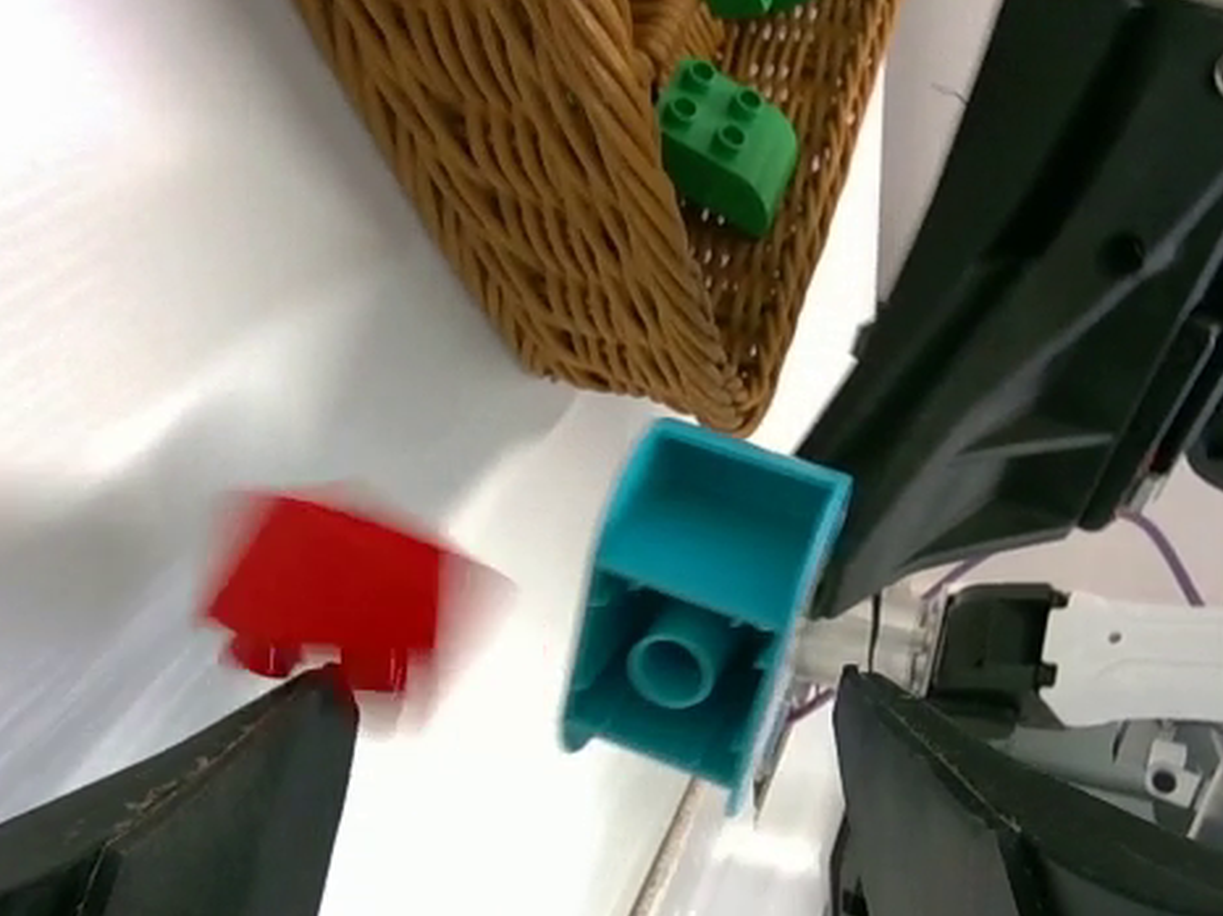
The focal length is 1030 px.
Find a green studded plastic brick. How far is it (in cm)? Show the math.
Location: (728, 145)
Opposite edges: (693, 200), (755, 90)
Size in the image = √((755 − 693)² + (200 − 90)²) = 126 px
Physical size ≈ 3.7 cm
Distance from the camera = focal length × physical size ÷ size in the image = 1030 × 3.7 ÷ 126 = 30.2 cm
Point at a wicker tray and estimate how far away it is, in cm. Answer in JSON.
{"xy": [502, 59], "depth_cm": 18.5}
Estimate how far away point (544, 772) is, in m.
0.350
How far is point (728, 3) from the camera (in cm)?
31.9
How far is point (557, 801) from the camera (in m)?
0.366
